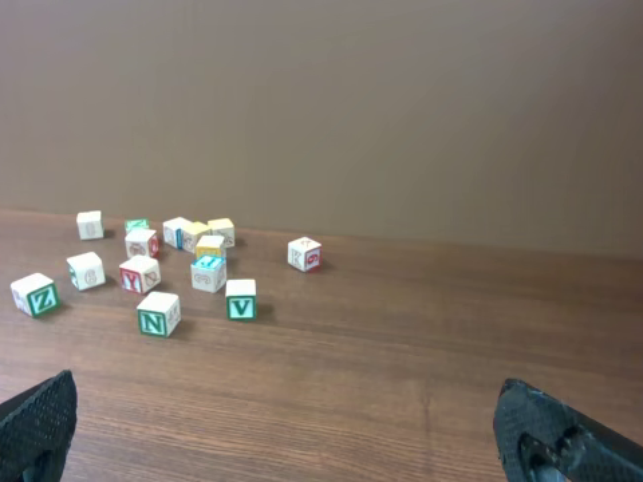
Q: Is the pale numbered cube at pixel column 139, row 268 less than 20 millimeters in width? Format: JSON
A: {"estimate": false}
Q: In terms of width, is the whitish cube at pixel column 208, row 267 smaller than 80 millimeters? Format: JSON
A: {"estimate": true}
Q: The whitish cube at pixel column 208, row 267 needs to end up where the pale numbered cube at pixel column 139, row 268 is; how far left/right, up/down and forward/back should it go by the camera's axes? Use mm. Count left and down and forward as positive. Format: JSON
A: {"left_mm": 75, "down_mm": 1, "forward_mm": -4}
